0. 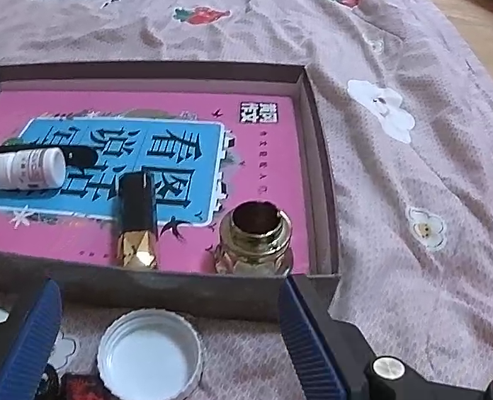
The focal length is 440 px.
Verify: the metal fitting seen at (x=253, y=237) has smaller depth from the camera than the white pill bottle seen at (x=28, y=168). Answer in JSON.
{"value": true}
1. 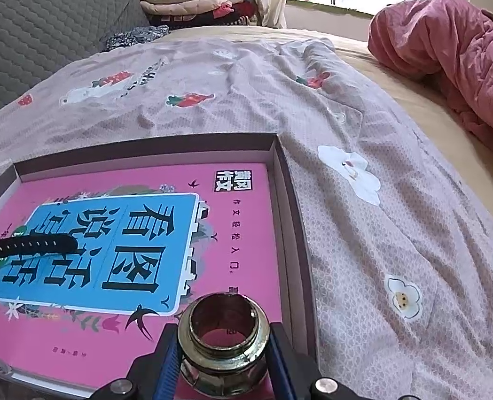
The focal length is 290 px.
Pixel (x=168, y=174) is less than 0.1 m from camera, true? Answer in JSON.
{"value": false}
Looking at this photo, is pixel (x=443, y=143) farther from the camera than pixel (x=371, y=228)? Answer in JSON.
{"value": true}
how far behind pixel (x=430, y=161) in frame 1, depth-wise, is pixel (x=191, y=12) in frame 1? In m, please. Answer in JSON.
{"value_m": 1.149}
